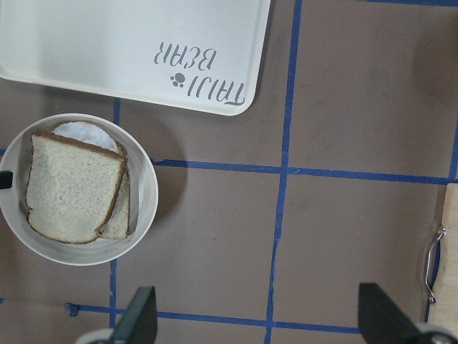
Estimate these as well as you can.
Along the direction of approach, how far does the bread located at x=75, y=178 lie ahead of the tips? The bread located at x=75, y=178: 0.260 m.
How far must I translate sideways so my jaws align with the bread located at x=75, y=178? 0.207 m left, roughly.
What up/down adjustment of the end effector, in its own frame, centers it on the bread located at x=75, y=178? 0.021 m up relative to the gripper axis.
